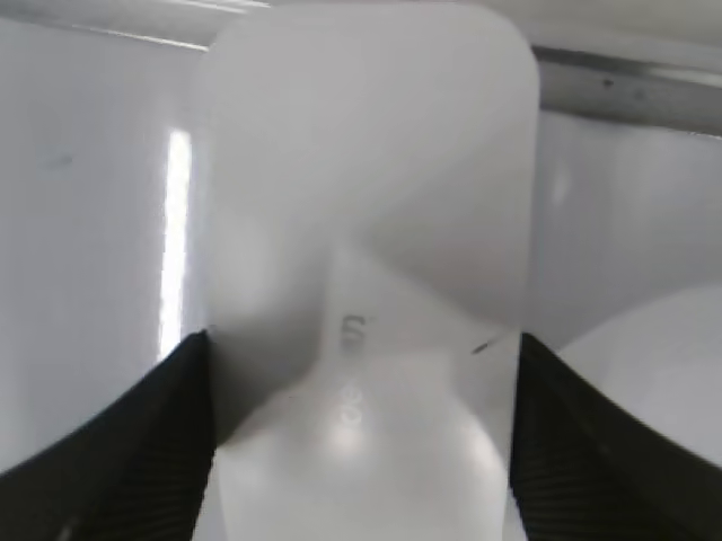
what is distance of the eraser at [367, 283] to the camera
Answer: ~9.8 cm
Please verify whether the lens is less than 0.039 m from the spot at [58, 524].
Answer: no
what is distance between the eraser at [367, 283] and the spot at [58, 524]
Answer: ~5.6 cm
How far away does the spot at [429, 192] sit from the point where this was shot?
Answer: ~9.5 cm
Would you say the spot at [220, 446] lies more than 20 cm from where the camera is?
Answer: no
